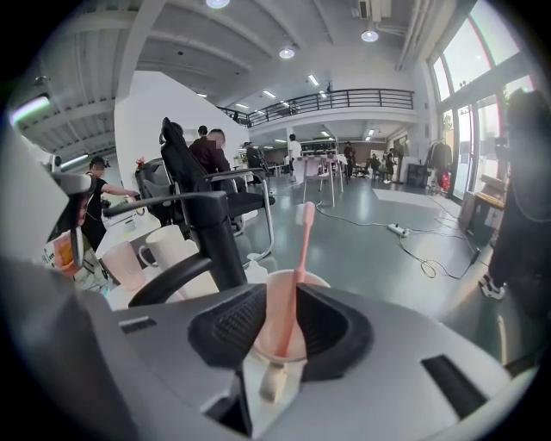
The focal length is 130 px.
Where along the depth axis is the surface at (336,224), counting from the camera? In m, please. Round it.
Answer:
1.39 metres
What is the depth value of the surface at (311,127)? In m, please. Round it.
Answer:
5.00 metres
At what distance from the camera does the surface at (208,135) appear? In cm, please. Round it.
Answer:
114 centimetres
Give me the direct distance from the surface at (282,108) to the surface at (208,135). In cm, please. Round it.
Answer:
574 centimetres
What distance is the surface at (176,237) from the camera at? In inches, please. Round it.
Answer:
10 inches
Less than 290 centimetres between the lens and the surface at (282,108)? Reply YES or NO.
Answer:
NO
